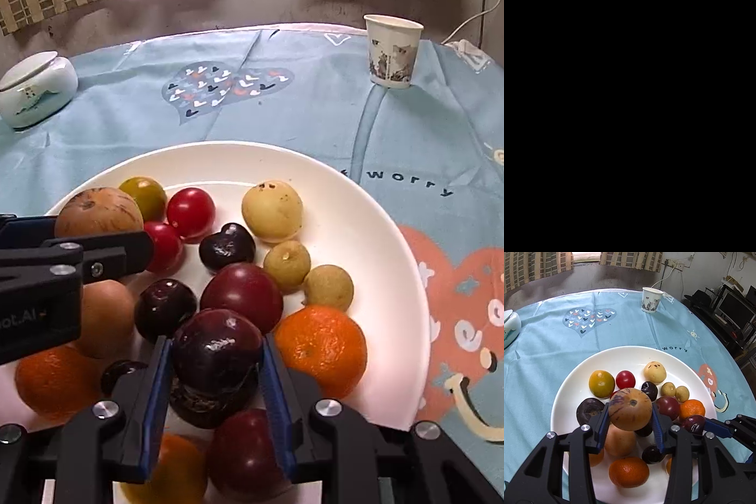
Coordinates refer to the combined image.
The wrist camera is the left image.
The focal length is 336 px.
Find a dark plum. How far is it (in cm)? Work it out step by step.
Pixel: (217, 349)
Endpoints: (187, 389), (240, 315)
Span in pixels = sqrt((240 - 187)**2 + (389 - 315)**2) = 91 px
True span ~ 3.2 cm
Depth = focal length * true span / span in pixels = 336 * 3.2 / 91 = 11.8 cm
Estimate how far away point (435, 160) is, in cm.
23.6
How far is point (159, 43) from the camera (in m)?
0.512
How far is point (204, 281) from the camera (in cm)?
20.2
